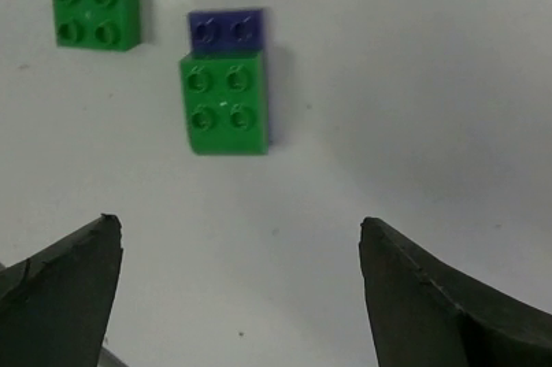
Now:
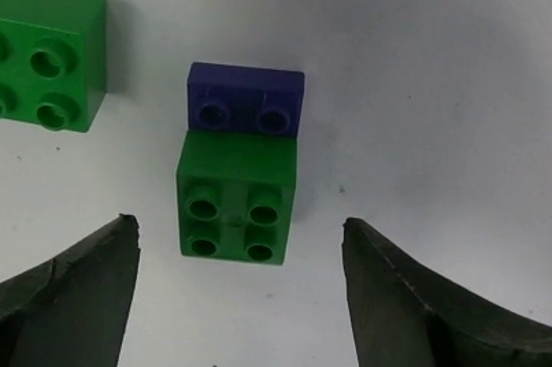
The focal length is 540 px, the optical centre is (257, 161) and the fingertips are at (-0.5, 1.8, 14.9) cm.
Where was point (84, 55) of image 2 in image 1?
out of view
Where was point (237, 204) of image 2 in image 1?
[221, 73]
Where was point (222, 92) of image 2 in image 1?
[209, 17]
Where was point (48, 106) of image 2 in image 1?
[102, 26]
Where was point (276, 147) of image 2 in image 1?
[246, 49]
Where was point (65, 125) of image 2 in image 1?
[111, 42]
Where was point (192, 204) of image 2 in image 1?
[190, 77]
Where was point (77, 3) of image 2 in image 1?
out of view
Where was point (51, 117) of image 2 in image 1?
[103, 34]
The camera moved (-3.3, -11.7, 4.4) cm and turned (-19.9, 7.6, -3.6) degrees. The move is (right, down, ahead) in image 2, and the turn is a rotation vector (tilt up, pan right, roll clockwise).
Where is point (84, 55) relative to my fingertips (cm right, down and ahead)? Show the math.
Match in image 1: out of view, so can't triangulate
Depth by eye ~ 12.9 cm
Right of the camera = (x - centre x) * depth / focal length = (84 - 257) * 12.9 / 540 = -4.1 cm
Down from the camera = (y - centre y) * depth / focal length = (55 - 161) * 12.9 / 540 = -2.5 cm
From the fingertips = (right, down, depth) - fingertips = (-4.1, -2.5, 12.9) - (-0.5, 1.8, 14.9) = (-3.6, -4.3, -2.0) cm
Would the fingertips close on that exact spot? no
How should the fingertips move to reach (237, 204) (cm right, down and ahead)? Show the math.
Match in image 1: (221, 73)
Lens distortion: small
Corrected for the turn = (221, 73) rotated by (19.9, -7.6, 3.6) degrees = (151, -149)
Parallax in y = -149 - 204 = -353 px
Pixels from centre = -149 - 161 = -310 px
Depth = (focal length * move down - pixels from centre * move ahead) / parallax = (540 * (-11.7) - (-310) * 4.4) / (-353) = (-6318 - (-1364)) / (-353) = -4954 / (-353) = 14.0 cm
Right of the camera = (x - centre x) * depth / focal length = (237 - 257) * 14.0 / 540 = -0.5 cm
Down from the camera = (y - centre y) * depth / focal length = (204 - 161) * 14.0 / 540 = 1.1 cm
From the fingertips = (right, down, depth) - fingertips = (-0.5, 1.1, 14.0) - (-0.5, 1.8, 14.9) = (0.0, -0.7, -0.9) cm
Would the fingertips close on that exact spot? maybe
